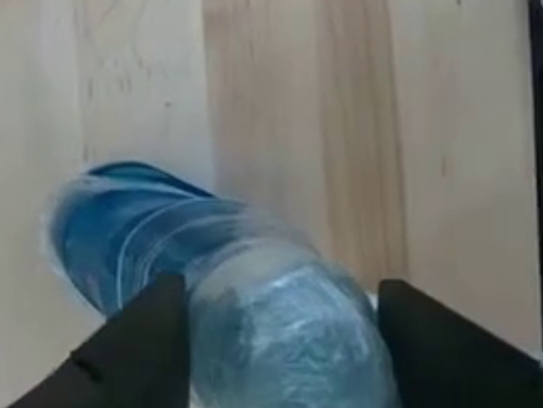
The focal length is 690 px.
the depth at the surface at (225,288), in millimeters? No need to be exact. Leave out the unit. 101
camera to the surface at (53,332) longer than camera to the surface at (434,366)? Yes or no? Yes.
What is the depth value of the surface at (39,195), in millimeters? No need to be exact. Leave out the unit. 232
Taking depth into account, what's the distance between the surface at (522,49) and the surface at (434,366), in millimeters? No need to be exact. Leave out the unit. 240
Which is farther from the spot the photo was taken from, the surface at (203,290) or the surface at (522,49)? surface at (522,49)
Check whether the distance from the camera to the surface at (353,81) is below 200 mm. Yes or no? No.
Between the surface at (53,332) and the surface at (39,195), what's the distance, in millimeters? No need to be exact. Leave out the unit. 49
